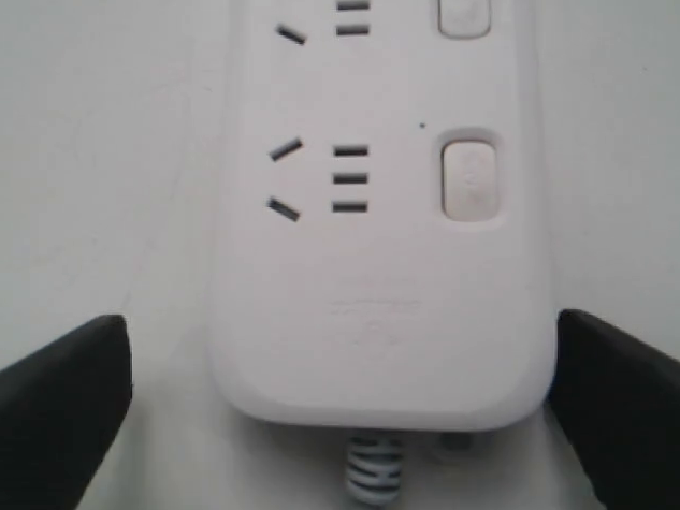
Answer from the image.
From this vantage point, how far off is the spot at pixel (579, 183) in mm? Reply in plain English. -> Along the camera's viewing axis, the spot at pixel (579, 183) is 138 mm out.
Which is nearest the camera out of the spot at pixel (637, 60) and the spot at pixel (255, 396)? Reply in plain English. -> Weighing the spot at pixel (637, 60) against the spot at pixel (255, 396) for camera distance, the nearer is the spot at pixel (255, 396).
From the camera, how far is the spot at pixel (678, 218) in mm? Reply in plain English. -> Seen from the camera, the spot at pixel (678, 218) lies at a depth of 134 mm.
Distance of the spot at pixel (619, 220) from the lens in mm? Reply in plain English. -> The spot at pixel (619, 220) has a depth from the camera of 135 mm.
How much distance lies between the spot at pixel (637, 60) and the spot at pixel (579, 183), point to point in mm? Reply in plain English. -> A string stretched from the spot at pixel (637, 60) to the spot at pixel (579, 183) would measure 38 mm.
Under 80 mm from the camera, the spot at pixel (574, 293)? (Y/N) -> N
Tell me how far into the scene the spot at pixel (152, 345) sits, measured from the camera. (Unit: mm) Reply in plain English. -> By my estimate, the spot at pixel (152, 345) is 140 mm from the camera.
